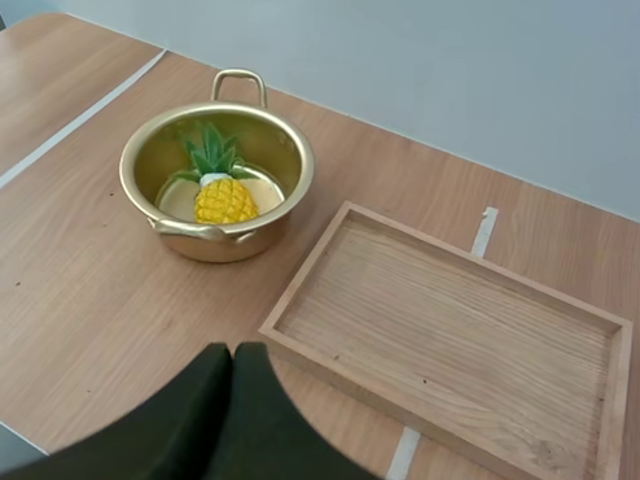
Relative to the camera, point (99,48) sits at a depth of 63 cm.
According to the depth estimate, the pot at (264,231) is 42 cm from the camera.
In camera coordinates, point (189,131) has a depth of 48 cm.
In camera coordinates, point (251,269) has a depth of 45 cm.
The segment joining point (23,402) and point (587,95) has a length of 53 cm.
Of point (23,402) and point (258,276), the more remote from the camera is point (258,276).
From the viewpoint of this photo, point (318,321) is 41 cm away.
